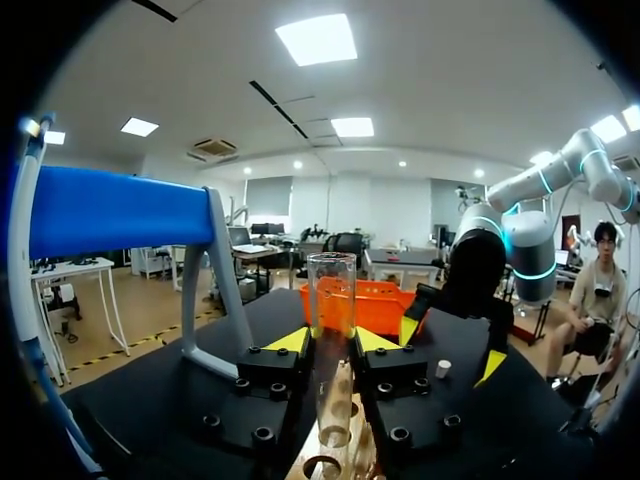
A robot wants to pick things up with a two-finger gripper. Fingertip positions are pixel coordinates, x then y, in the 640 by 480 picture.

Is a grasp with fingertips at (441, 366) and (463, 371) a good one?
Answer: No

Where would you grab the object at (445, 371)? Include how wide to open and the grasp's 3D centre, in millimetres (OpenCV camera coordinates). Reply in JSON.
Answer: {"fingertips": [[429, 370], [452, 375]], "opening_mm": 42, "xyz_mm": [180, 200, 270]}

